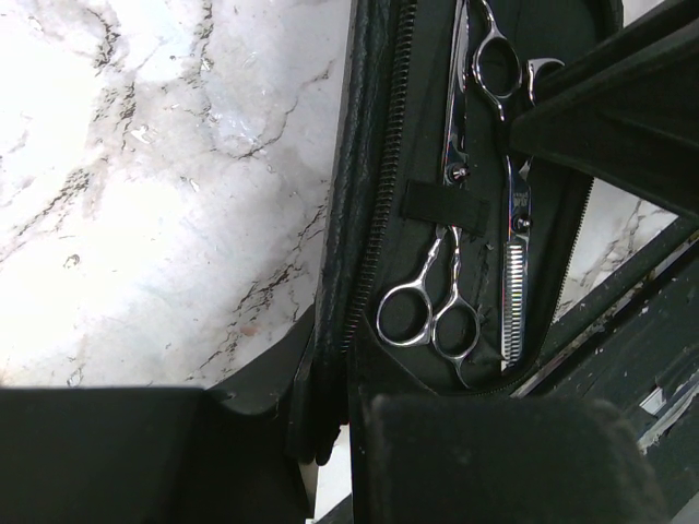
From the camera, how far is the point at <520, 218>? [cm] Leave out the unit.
19.3

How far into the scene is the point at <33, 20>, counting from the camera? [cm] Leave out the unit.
14.3

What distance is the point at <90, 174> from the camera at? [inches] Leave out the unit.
6.0

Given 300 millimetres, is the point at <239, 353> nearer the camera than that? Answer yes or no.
yes

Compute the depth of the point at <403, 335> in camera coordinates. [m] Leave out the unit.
0.184

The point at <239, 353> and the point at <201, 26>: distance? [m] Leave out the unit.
0.125

